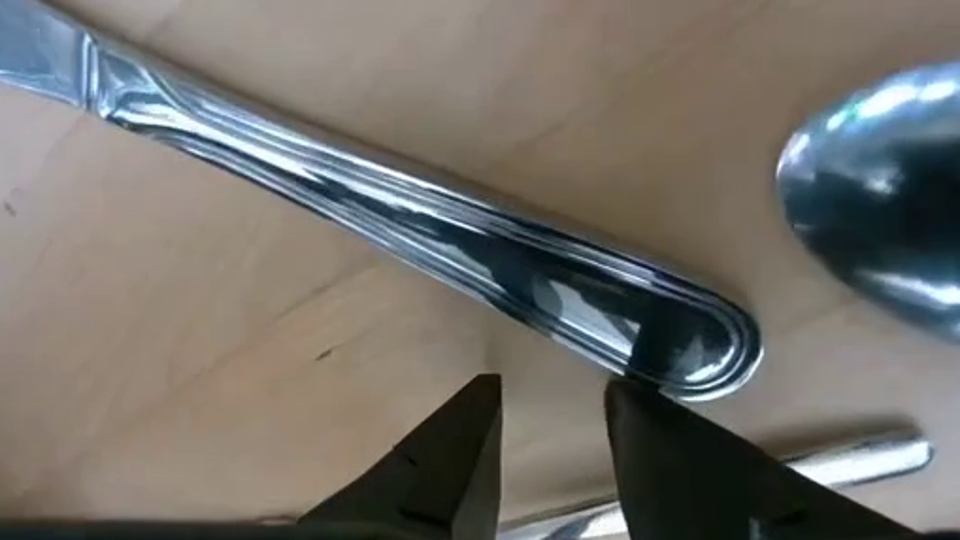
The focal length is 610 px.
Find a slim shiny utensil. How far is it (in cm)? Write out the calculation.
Pixel: (932, 168)
Edge pixels: (928, 67), (928, 327)
Size in the image = 327 - 67 = 260 px
Physical size ≈ 3.8 cm
Distance from the camera = focal length * physical size / size in the image = 610 * 3.8 / 260 = 8.9 cm
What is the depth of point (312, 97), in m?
0.10
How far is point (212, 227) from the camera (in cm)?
11.5
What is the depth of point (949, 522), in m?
0.11
